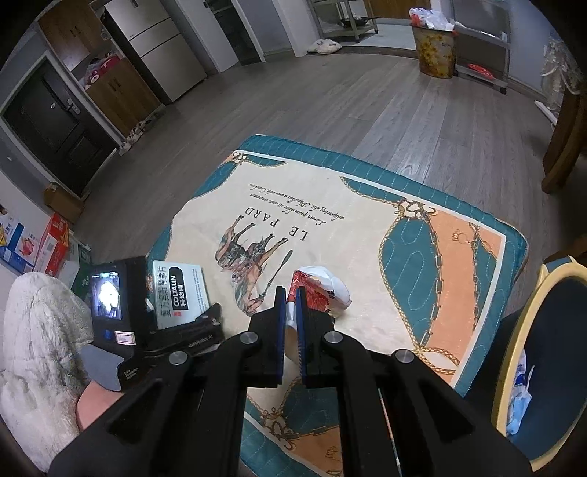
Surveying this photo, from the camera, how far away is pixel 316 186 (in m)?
0.31

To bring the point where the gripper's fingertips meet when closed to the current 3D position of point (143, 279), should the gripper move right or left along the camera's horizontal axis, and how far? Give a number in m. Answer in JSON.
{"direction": "left", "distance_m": 0.132}

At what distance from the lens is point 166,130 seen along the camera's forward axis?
144.8cm

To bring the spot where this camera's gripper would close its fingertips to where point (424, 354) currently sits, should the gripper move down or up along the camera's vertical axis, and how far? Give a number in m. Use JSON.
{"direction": "down", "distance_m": 0.073}

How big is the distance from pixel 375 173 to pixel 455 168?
0.43 metres

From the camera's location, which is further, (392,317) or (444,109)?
(444,109)

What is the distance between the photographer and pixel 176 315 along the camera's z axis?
9.13 inches

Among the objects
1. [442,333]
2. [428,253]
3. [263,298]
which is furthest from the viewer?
[263,298]

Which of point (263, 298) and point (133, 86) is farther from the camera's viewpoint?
point (133, 86)

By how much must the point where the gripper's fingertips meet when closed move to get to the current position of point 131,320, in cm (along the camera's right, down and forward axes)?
(-13.0, 2.8, 1.1)

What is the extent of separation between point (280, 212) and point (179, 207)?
0.66m

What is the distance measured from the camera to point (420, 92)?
0.72 metres

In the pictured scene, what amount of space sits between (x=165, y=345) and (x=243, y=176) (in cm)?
30.1

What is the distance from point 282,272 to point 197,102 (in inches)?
76.12

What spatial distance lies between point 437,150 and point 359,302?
1.988ft

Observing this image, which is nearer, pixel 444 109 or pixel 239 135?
pixel 444 109

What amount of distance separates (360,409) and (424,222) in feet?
0.80

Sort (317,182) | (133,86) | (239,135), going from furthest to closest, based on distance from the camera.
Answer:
(133,86), (239,135), (317,182)

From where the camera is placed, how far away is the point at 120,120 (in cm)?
170.2

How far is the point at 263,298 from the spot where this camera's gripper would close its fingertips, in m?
0.14

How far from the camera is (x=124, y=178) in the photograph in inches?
51.86

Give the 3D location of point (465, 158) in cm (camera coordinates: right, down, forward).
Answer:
(53.1, -24.8, 50.2)

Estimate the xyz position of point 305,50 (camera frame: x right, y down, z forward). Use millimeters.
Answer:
(119, -1573, 1377)

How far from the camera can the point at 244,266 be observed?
28.9 centimetres

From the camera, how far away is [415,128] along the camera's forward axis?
620 mm

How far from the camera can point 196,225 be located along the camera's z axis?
35.7 centimetres

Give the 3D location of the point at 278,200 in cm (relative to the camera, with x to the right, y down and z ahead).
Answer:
(-1.9, -5.7, 32.4)
